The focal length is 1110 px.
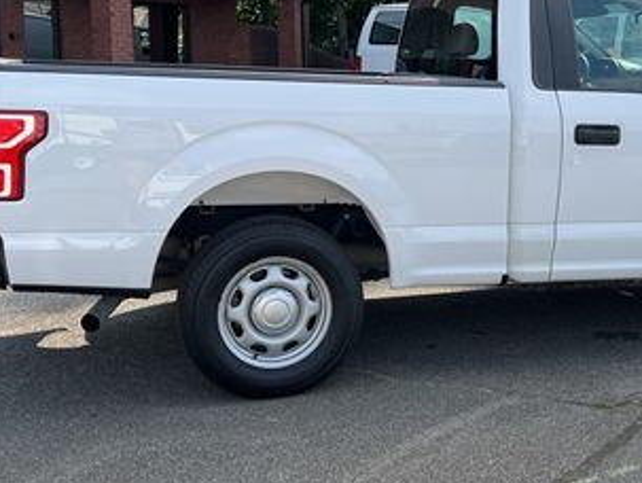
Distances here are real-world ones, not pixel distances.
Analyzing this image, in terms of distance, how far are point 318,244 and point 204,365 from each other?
0.74m

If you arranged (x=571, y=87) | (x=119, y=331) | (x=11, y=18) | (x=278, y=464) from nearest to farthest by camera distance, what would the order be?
(x=278, y=464), (x=571, y=87), (x=119, y=331), (x=11, y=18)

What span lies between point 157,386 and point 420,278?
4.47ft

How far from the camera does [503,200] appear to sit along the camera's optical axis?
208 inches

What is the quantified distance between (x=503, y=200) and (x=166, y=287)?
66.3 inches

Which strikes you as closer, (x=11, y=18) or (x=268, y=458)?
(x=268, y=458)

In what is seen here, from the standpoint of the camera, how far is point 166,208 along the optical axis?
493 cm

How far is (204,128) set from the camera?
16.1 ft

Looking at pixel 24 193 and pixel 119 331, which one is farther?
pixel 119 331

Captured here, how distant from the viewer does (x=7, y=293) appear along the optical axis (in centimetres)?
762

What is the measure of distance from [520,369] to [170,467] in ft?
6.36

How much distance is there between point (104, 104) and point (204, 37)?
1911 centimetres

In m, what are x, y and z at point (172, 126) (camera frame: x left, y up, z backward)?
(0.64, 0.50, -4.86)

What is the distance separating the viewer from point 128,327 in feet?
21.5

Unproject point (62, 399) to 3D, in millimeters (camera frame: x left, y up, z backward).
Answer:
(1192, -730, -5360)

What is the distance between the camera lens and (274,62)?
967 inches

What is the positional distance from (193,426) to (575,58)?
251 centimetres

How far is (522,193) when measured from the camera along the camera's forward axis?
17.3ft

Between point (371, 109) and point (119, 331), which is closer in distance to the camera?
point (371, 109)

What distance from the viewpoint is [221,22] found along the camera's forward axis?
77.7 ft

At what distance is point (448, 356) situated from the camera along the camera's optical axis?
5.83 meters

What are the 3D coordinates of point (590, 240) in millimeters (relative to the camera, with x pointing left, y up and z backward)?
(-1333, 3, -5400)

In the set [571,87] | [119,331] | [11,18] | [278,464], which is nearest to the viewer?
[278,464]
